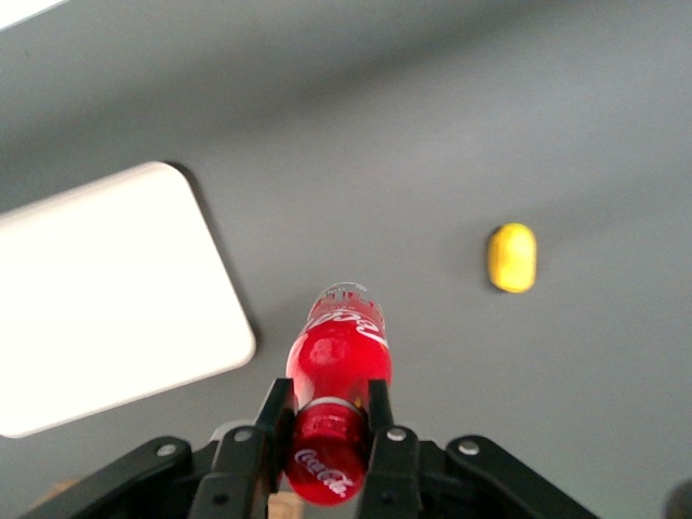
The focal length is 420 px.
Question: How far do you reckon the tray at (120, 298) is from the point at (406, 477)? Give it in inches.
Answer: It's about 20.2 inches.

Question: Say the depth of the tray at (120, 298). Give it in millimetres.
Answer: Estimated at 506 millimetres.

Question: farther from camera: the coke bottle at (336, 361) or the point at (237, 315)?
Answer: The more distant is the point at (237, 315).

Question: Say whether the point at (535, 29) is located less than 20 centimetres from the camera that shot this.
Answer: Nope

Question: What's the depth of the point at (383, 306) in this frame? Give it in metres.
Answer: Its depth is about 0.522 metres.

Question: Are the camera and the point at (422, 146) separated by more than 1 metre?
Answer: Nope

